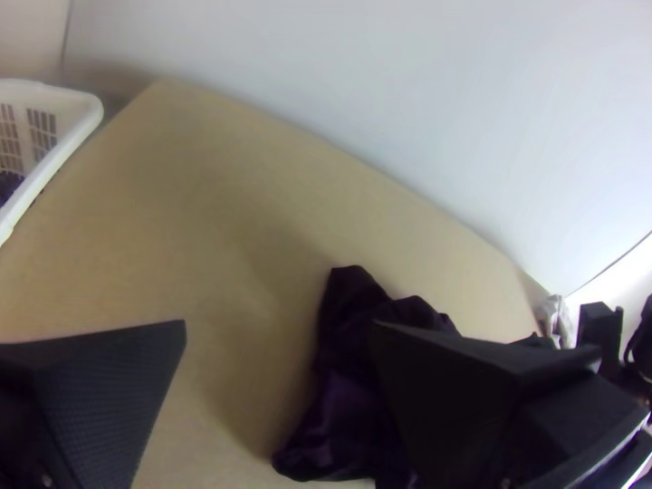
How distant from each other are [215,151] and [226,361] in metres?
0.276

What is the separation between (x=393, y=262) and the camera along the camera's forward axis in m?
0.450

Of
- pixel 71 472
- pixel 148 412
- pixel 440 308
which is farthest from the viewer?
pixel 440 308

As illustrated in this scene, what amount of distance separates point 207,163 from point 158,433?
0.318 metres

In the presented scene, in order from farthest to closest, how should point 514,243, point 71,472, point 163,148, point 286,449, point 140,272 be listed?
point 514,243 → point 163,148 → point 140,272 → point 286,449 → point 71,472

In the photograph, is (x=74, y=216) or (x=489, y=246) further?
(x=489, y=246)

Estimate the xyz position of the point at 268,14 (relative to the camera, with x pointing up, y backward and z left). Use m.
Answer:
(0.422, -0.453, 0.086)

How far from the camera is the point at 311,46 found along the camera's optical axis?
0.501 metres

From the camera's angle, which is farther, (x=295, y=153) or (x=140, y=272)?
(x=295, y=153)

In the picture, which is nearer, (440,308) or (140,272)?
(140,272)

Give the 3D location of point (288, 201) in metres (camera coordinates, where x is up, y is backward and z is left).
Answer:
(0.057, -0.408, 0.049)

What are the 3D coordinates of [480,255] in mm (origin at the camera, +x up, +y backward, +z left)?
(-23, -626, -340)

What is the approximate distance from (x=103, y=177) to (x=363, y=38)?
1.595 ft

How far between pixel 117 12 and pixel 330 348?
0.748m

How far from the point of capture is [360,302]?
32.5cm

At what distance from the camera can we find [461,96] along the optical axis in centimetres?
54.2

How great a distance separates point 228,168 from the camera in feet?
1.266

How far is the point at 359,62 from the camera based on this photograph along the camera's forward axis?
51.9cm

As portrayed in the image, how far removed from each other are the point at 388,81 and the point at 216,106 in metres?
0.326

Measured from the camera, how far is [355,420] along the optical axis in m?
0.248

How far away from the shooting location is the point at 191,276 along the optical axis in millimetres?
281

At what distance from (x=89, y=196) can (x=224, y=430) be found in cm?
27.3

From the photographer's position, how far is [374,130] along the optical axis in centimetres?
62.9
